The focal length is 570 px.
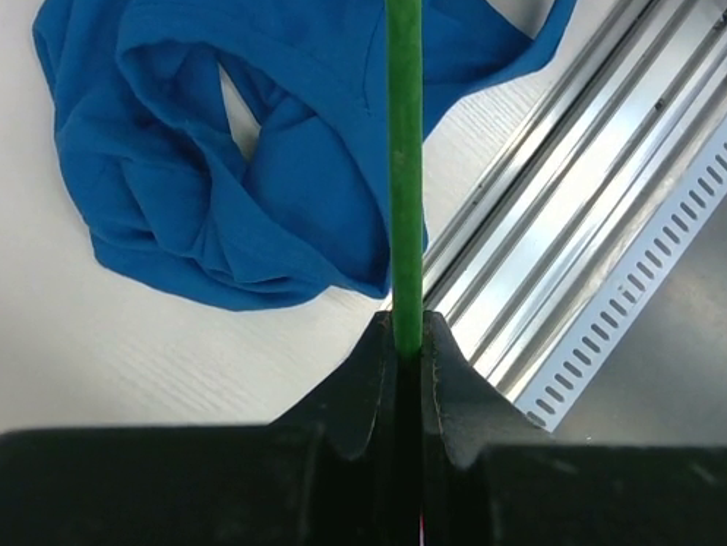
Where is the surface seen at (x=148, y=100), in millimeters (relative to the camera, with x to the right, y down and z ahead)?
(-107, -87, 290)

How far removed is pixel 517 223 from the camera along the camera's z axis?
379mm

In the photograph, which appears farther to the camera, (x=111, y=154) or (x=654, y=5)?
(x=654, y=5)

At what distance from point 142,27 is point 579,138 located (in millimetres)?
275

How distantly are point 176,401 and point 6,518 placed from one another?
346 millimetres

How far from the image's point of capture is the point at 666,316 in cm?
40.8

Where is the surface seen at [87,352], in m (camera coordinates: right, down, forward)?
(-0.161, 0.046, 0.347)

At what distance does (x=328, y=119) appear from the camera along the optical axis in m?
0.313

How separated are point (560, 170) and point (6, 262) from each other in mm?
343

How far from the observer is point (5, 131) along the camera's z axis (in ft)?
1.051

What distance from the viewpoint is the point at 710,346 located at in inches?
16.47

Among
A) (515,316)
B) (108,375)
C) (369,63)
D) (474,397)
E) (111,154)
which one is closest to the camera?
(474,397)

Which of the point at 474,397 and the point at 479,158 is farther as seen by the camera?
the point at 479,158

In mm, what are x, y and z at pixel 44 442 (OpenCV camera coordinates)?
(-19, 10, 36)

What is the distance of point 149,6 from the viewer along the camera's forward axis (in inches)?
11.24

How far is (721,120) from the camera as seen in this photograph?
39.1cm

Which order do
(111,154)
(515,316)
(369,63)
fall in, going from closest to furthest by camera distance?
(111,154)
(369,63)
(515,316)

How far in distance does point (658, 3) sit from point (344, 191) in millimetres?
262

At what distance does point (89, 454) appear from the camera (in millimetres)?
35

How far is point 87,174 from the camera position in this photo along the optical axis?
0.990 feet

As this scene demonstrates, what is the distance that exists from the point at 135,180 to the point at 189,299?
80mm

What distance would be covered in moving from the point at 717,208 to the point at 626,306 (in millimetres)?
101

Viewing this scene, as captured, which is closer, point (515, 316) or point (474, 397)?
point (474, 397)
